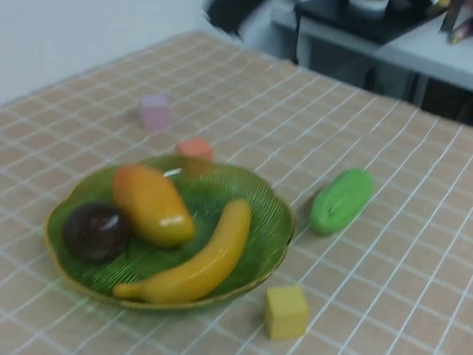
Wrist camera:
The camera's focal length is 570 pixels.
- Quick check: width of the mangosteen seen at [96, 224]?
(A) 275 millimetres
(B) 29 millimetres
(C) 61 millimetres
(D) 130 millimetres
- (C)
